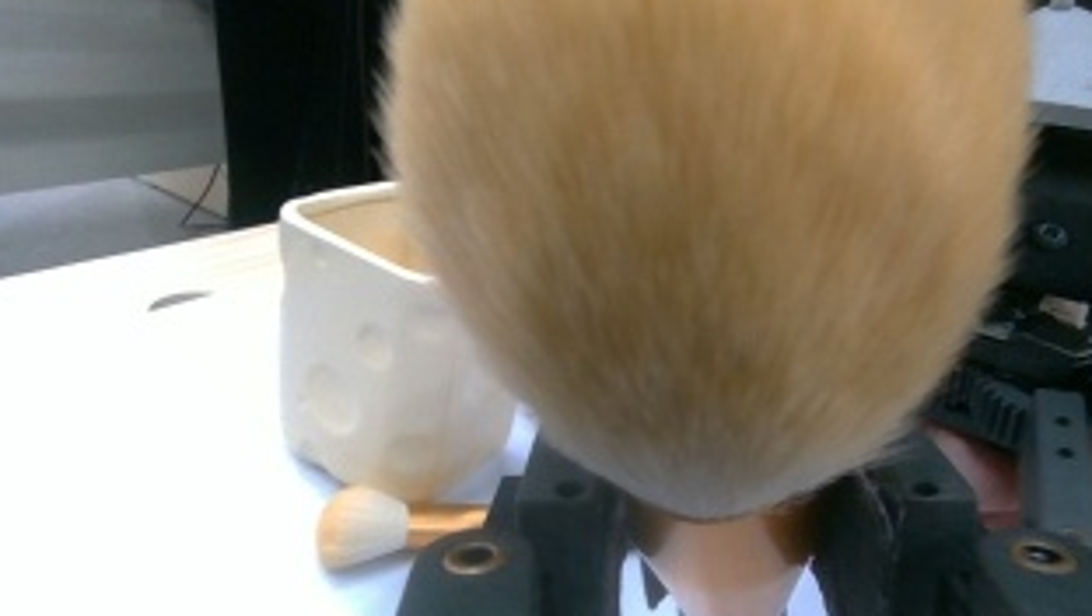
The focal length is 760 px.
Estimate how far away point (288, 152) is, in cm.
115.4
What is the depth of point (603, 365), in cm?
5.8
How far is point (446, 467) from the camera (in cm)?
31.0
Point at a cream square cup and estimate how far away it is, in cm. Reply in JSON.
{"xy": [400, 411], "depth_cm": 28.4}
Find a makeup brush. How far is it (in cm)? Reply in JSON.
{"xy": [708, 152], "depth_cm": 4.9}
